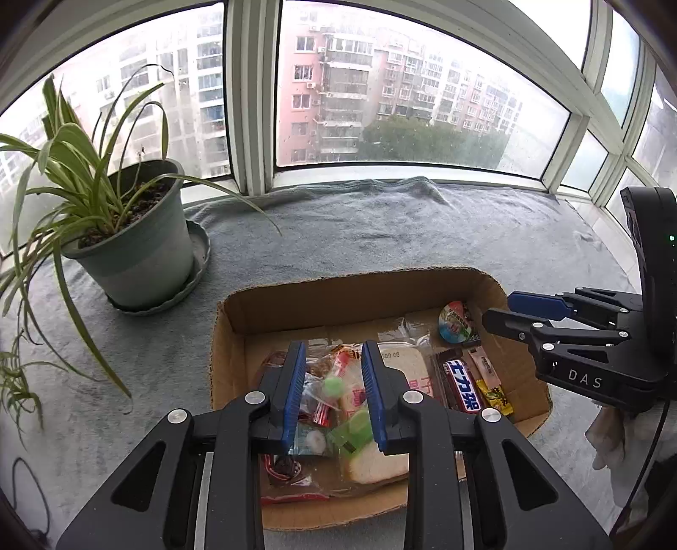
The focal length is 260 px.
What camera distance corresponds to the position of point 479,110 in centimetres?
39.3

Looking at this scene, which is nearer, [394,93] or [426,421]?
[426,421]

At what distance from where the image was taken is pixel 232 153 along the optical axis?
32.6cm

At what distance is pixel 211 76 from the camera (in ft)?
0.79

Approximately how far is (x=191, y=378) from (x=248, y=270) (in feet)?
0.45

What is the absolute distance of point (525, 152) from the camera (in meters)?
0.51

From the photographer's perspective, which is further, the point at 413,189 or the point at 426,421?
the point at 413,189

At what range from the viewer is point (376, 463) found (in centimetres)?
14.4

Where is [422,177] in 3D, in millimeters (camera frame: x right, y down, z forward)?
(165, -192, 434)

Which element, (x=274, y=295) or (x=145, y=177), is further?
(x=145, y=177)

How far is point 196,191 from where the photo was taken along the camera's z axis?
0.35 metres

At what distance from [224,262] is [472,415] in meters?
0.29

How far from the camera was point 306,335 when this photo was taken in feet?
0.78

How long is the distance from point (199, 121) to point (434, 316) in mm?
405

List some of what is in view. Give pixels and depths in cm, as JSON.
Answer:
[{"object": "shallow cardboard box", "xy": [347, 292], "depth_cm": 22.0}, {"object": "candy bag", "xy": [326, 385], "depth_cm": 16.4}, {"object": "round jelly cup", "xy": [455, 328], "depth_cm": 23.4}, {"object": "potted spider plant", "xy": [131, 237], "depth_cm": 15.9}]

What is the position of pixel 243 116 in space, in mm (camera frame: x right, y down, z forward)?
(-117, -212, 273)

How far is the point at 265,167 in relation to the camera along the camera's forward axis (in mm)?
348

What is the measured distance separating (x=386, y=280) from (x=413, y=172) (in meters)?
0.34
